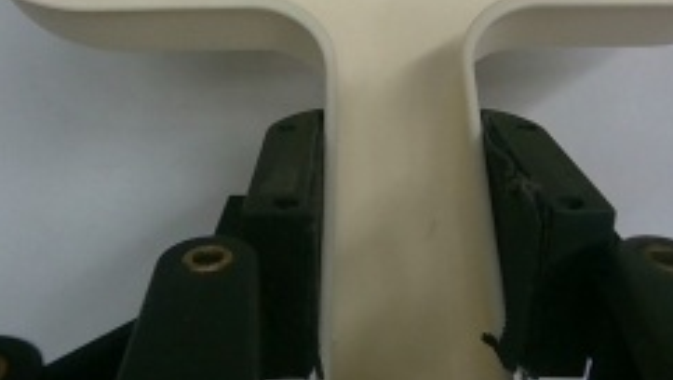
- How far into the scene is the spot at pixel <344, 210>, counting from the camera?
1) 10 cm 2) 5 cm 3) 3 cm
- 1
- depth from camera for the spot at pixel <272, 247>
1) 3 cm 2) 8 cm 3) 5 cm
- 2
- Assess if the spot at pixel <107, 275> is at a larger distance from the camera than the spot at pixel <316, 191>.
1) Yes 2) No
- 1
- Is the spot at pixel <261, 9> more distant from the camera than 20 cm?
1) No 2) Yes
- 1
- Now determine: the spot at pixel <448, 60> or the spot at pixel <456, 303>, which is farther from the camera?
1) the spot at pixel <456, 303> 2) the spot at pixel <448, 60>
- 2
